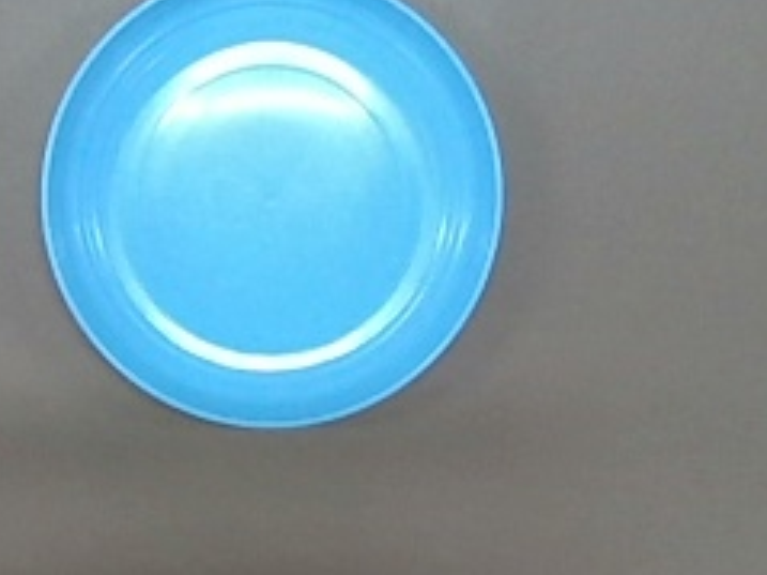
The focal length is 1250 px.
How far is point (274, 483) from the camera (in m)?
0.579
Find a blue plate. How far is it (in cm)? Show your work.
Pixel: (274, 181)
Edge pixels: (43, 195), (502, 195)
Span in the image = 502 - 43 = 459 px
Physical span ≈ 19.7 cm
Depth = focal length · physical span / span in the image = 1250 · 19.7 / 459 = 53.6 cm
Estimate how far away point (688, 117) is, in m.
0.550
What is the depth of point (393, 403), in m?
0.573
